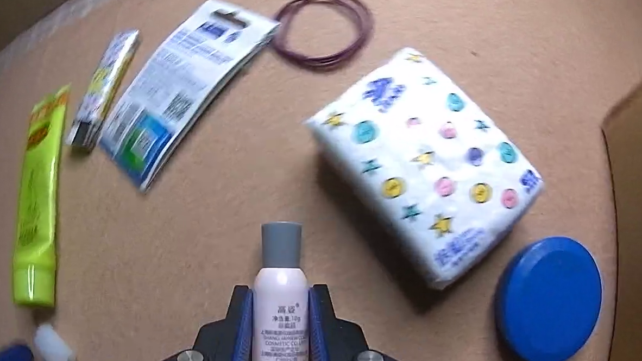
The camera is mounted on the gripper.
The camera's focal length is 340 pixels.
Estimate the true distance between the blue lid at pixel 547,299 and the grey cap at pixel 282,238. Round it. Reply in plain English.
My estimate is 10 cm.
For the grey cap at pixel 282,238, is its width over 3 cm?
no
